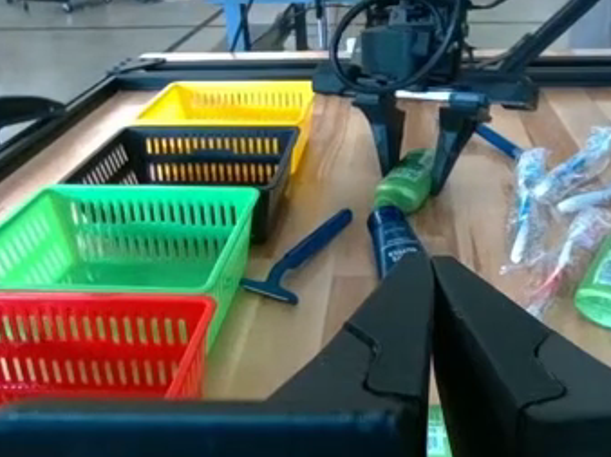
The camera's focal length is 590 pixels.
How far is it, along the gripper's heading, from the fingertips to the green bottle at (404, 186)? 336 millimetres
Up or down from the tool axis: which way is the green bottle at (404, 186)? down
